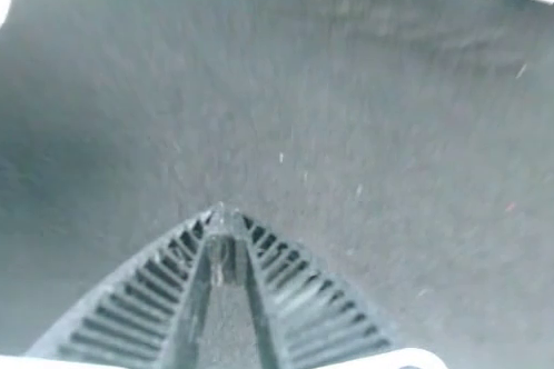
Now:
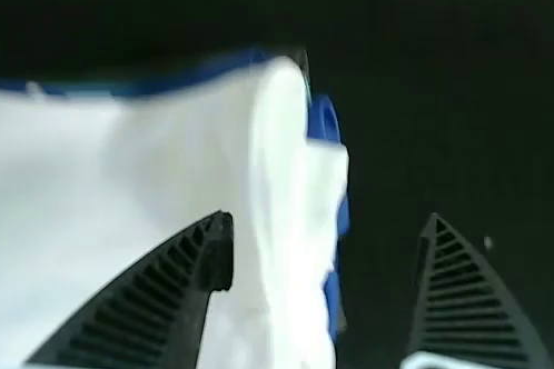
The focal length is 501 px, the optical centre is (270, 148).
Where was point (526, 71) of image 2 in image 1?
out of view
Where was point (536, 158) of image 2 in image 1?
out of view
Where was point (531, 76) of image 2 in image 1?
out of view
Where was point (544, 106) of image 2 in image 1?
out of view
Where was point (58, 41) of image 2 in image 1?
out of view
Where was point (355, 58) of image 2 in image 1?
out of view
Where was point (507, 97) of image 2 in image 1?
out of view
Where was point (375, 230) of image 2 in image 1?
out of view
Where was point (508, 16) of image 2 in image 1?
out of view
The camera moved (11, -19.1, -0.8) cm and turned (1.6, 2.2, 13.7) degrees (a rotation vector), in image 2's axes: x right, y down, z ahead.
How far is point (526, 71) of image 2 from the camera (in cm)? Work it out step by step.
Same point in image 1: out of view, so can't triangulate
Depth ≈ 32.6 cm
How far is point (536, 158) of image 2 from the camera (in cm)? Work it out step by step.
Same point in image 1: out of view, so can't triangulate
Depth ≈ 31.4 cm
